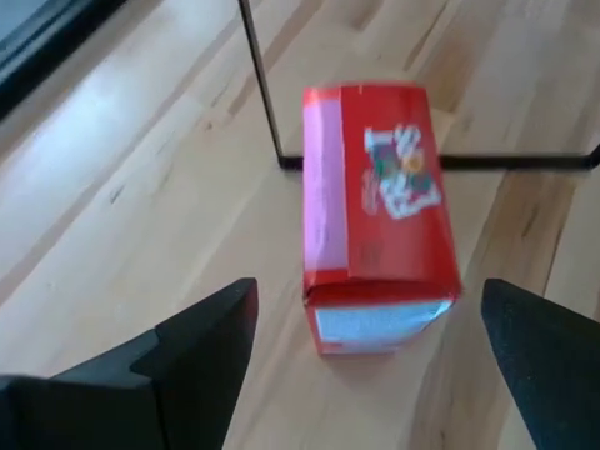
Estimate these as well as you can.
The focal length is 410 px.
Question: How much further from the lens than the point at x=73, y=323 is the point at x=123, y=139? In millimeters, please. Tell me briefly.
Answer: The gap is 50 millimeters.

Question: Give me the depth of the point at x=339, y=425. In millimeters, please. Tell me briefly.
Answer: Roughly 196 millimeters.

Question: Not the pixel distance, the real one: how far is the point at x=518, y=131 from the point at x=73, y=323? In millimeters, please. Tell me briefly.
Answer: Straight line: 294 millimeters.

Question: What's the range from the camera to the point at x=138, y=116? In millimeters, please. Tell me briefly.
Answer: Looks like 288 millimeters.

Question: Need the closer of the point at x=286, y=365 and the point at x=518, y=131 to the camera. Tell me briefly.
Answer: Pretty sure it's the point at x=286, y=365.

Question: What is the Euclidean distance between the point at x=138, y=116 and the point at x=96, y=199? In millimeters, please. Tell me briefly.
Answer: It comes to 65 millimeters.

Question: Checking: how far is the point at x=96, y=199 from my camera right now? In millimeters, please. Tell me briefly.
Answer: The depth is 263 millimeters.

